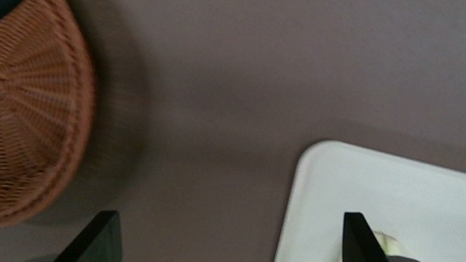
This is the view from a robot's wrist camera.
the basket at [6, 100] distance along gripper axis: 252 mm
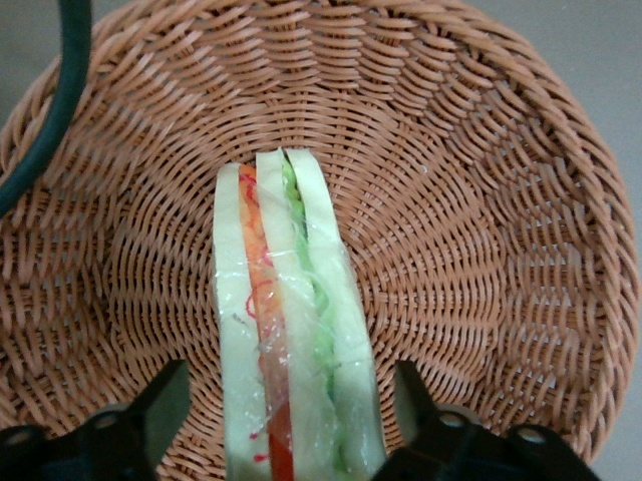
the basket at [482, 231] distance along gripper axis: 49 mm
